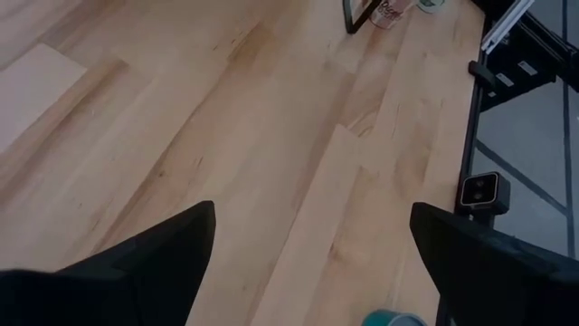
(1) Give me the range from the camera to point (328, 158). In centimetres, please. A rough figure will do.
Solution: 33 cm
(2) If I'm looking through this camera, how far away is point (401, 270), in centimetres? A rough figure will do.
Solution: 32 cm
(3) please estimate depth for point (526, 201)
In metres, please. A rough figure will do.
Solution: 1.84 m
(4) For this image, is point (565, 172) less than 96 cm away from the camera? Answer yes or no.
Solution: No
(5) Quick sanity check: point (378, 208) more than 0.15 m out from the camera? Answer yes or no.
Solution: Yes
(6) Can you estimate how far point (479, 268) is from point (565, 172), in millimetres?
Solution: 2850 mm
